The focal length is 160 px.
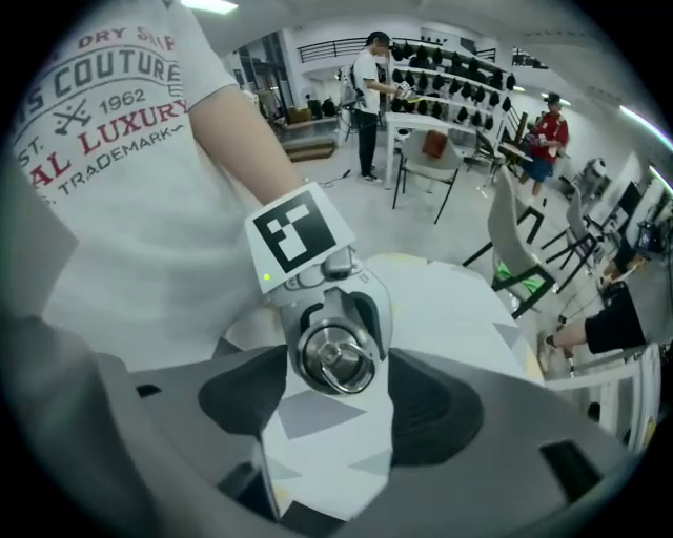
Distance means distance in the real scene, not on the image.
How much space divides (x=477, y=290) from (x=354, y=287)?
0.250m

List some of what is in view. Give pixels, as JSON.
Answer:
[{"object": "small ring", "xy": [345, 366]}]

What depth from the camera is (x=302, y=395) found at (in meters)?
0.186

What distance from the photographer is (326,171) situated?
80.57 inches

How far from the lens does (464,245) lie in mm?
1138

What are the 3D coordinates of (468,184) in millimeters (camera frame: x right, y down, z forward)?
(1741, -1152, 1631)

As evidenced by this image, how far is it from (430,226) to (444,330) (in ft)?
4.382

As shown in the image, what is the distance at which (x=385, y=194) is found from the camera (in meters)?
1.570

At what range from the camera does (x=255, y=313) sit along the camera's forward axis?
264 millimetres

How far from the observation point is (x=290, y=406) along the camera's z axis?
17.9 cm

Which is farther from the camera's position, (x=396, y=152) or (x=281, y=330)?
(x=396, y=152)

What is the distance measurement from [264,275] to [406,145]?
4.131ft

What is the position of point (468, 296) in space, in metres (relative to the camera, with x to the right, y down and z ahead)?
(0.229, 0.050, 0.234)

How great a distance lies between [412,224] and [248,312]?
141.4 cm

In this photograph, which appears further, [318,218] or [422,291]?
[422,291]

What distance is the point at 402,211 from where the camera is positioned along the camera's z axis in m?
1.407

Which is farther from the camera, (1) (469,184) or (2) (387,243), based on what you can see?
(1) (469,184)

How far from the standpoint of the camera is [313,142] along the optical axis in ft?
8.595
